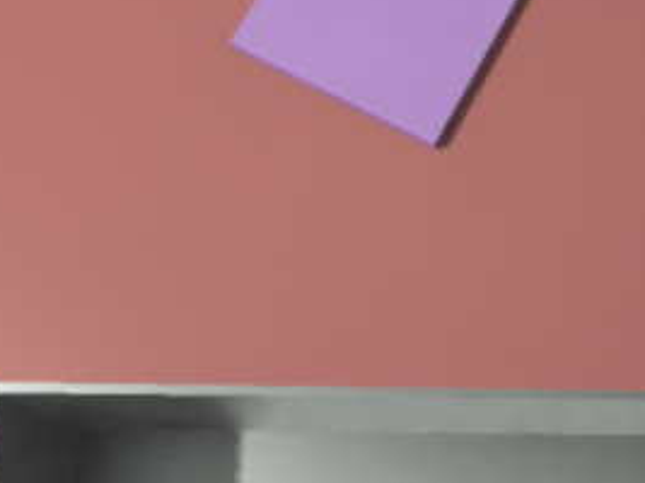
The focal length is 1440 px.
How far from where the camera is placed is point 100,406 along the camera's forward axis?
0.43 m

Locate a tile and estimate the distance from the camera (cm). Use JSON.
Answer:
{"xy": [387, 3], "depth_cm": 49.5}

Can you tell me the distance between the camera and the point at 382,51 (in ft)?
1.61

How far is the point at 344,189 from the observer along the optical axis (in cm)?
48.5

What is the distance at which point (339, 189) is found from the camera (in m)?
0.49
